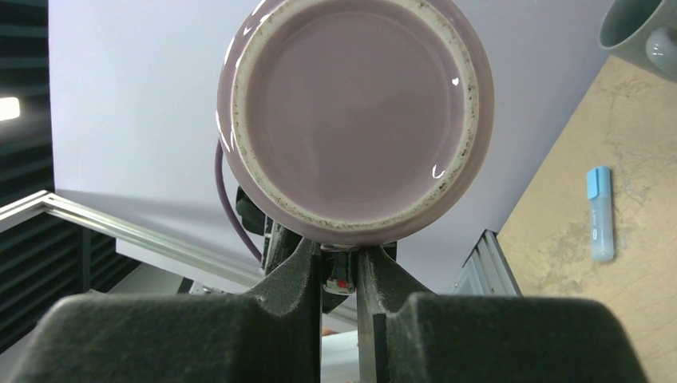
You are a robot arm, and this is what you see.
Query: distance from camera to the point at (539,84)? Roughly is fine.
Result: 0.54 metres
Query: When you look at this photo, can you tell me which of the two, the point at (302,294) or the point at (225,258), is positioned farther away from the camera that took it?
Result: the point at (225,258)
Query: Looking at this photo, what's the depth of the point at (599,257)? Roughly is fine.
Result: 0.37 metres
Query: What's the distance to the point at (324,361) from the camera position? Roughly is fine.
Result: 0.45 metres
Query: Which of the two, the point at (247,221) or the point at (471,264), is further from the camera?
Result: the point at (471,264)
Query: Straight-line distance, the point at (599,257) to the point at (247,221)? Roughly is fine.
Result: 0.37 metres
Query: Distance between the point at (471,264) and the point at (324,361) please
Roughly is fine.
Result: 0.37 metres
